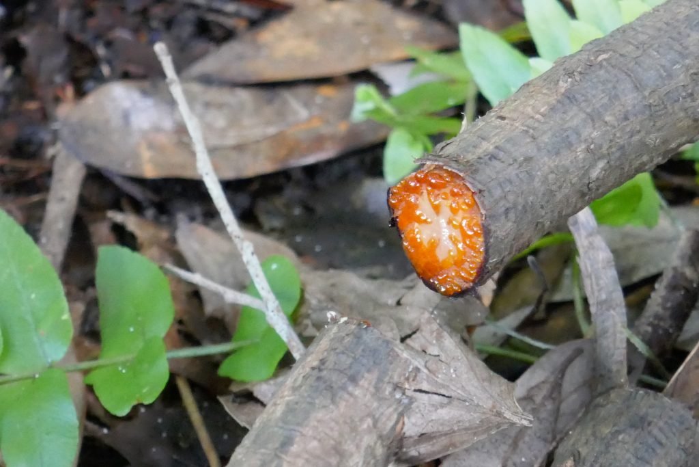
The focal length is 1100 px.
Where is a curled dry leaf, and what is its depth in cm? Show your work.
Location: (224, 120)
Edges: (59, 132), (380, 126)
Size in the image = √((380 − 59)² + (132 − 126)²) = 321 px
Actual size ≈ 10.3 cm
Distance = focal length × actual size ÷ size in the image = 1100 × 10.3 ÷ 321 = 35.3 cm
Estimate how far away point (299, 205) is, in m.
0.352
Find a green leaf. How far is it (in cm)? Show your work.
Location: (132, 327)
Edges: (127, 411), (130, 251)
Size in the image = √((130 − 127)² + (411 − 251)²) = 160 px
Actual size ≈ 4.1 cm
Distance = focal length × actual size ÷ size in the image = 1100 × 4.1 ÷ 160 = 28.2 cm
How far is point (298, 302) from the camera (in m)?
0.286
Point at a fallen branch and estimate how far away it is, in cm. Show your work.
Location: (226, 207)
Edges: (155, 45), (295, 355)
Size in the image = √((295 − 155)² + (355 − 45)²) = 340 px
Actual size ≈ 8.6 cm
Distance = focal length × actual size ÷ size in the image = 1100 × 8.6 ÷ 340 = 27.8 cm
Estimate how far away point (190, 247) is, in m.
0.323
